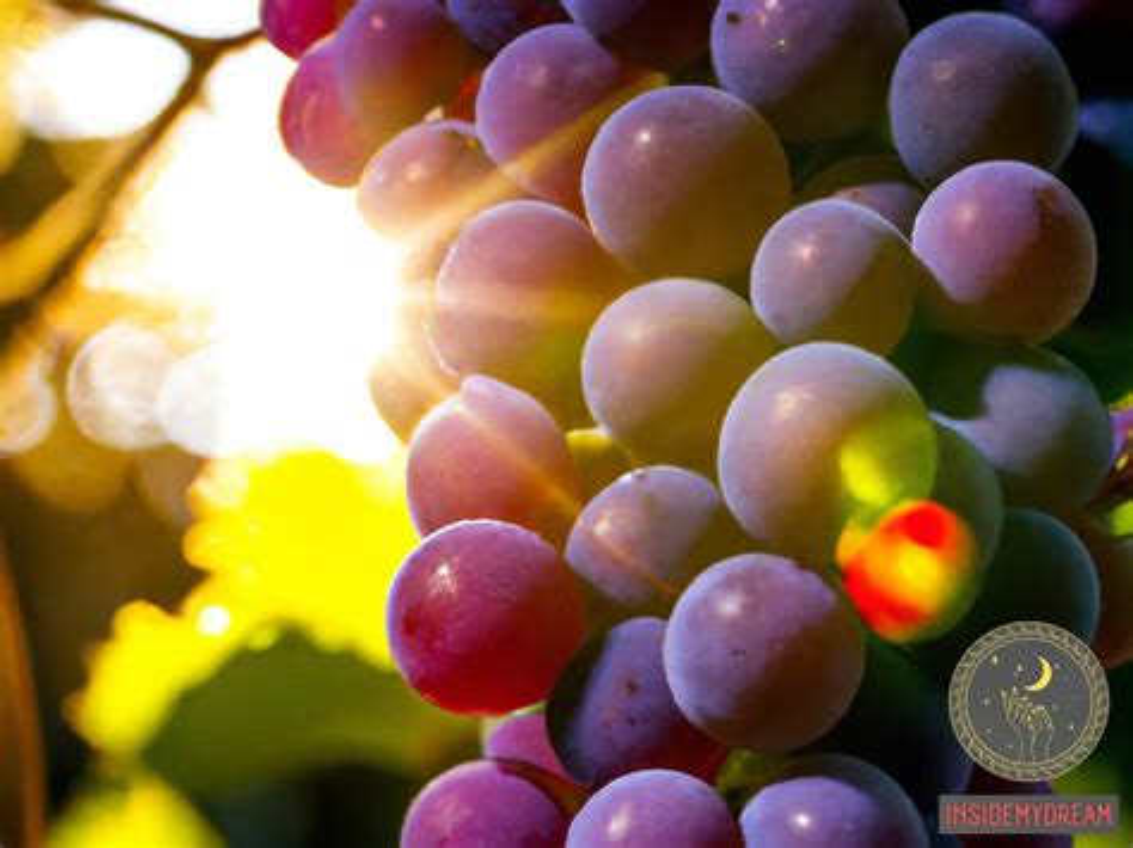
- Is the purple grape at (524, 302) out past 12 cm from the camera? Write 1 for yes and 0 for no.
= 1
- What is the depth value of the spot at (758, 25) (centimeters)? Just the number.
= 16.1
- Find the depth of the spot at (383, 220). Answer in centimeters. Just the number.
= 18.2
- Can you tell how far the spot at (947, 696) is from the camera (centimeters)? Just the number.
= 15.6
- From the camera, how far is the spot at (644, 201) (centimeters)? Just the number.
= 15.9
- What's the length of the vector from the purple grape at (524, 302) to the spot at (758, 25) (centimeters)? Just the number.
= 3.1
